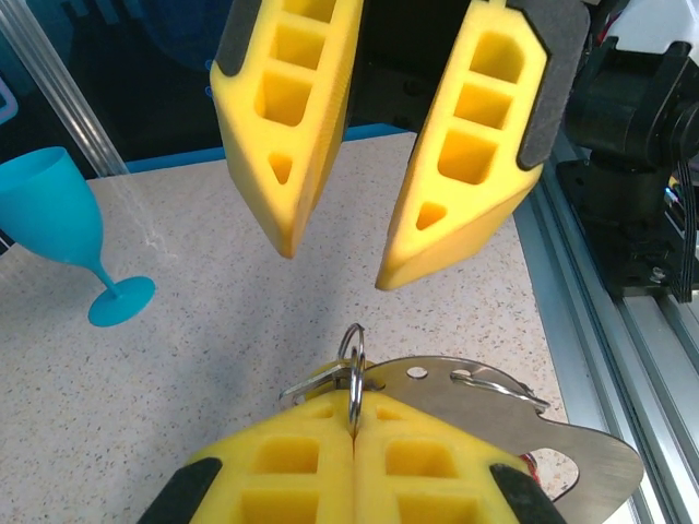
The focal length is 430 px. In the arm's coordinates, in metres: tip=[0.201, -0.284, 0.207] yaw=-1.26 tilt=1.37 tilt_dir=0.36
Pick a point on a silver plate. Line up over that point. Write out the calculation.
Silver plate: pixel (524, 430)
Spot straight below the gripper: (355, 417)
Gap right in the picture: about 0.039 m
Gap up in the picture: about 0.006 m (measured in the arm's xy plane; from this camera angle, the point appears below the landing spot)
Picture right, in the arm's axes = (cos(yaw), sin(yaw)) = (cos(-1.26), sin(-1.26)) = (0.306, -0.952)
Picture up, in the arm's axes = (-sin(yaw), cos(yaw)) = (0.952, 0.306)
Move = gap right * picture right + gap up * picture up = 0.039 * (0.306, -0.952) + 0.006 * (0.952, 0.306) = (0.018, -0.035) m
New position = tip + move = (0.201, -0.284) + (0.018, -0.035) = (0.219, -0.319) m
Distance to move = sqrt(0.018^2 + (-0.035)^2) = 0.039 m
Lined up to begin with (within 0.02 m)? 0.039 >= 0.02, so no
